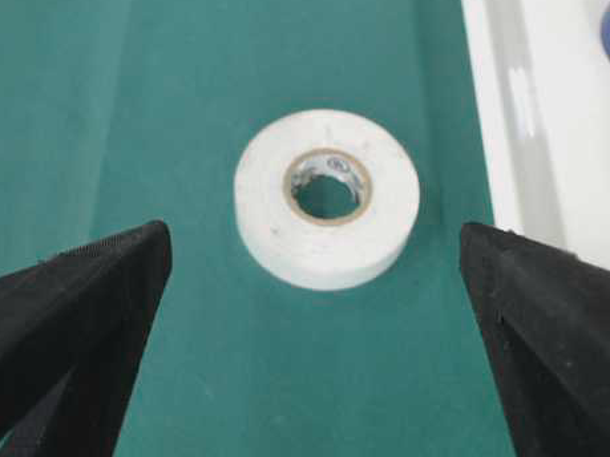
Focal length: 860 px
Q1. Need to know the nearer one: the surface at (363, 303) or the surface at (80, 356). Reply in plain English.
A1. Should be the surface at (80, 356).

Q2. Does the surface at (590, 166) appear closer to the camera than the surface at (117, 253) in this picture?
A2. No.

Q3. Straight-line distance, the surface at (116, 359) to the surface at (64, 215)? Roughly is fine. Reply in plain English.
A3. Just about 9 inches.

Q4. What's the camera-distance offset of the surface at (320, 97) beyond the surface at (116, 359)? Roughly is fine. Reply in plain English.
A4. 10 inches behind.

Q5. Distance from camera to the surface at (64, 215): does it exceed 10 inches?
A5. Yes.

